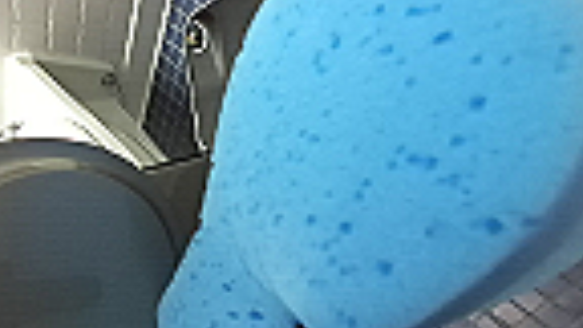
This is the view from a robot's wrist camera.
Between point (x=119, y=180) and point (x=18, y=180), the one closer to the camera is point (x=18, y=180).
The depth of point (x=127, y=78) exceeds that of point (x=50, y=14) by 22.1 centimeters.
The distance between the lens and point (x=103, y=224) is 13.8 centimeters.
